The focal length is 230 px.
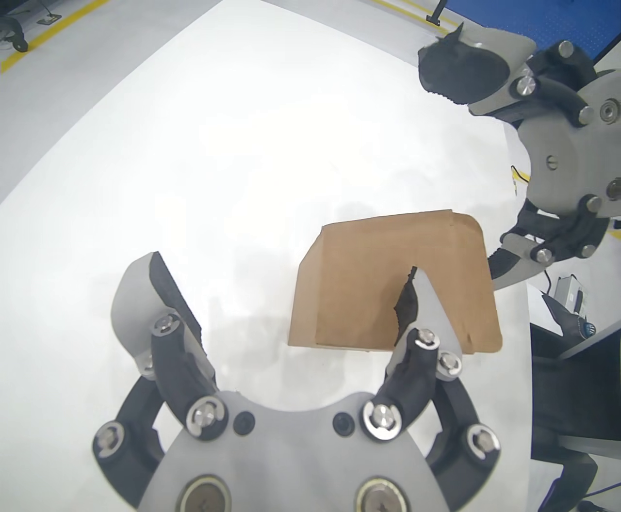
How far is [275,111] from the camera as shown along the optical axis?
0.309 meters

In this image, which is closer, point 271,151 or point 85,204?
point 85,204

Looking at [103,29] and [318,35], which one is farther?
[103,29]

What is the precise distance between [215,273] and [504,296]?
346mm

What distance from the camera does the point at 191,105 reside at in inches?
11.03

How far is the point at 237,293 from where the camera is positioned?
215mm

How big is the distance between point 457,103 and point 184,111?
0.938ft

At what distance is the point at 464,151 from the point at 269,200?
350mm

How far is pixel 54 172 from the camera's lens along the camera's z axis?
21.3 cm

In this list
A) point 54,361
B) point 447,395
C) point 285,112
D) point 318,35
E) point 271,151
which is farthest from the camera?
point 318,35

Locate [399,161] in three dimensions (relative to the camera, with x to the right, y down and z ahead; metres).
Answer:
(0.147, -0.141, 0.328)

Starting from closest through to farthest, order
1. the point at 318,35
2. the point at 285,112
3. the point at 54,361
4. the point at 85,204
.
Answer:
the point at 54,361 < the point at 85,204 < the point at 285,112 < the point at 318,35

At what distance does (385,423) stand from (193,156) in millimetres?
289

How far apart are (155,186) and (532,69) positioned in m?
0.289

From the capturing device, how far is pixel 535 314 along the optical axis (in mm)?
575

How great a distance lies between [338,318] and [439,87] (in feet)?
0.493

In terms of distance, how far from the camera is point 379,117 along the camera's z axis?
355 millimetres

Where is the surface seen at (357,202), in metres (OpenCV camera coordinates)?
(0.075, -0.070, 0.285)

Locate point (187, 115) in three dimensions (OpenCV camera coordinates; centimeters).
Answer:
(-13.2, -17.5, 27.4)

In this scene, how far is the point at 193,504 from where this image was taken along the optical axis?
0.045m

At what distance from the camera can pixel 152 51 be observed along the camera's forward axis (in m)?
1.211

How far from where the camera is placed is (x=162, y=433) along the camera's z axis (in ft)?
0.544

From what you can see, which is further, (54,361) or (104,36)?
(104,36)
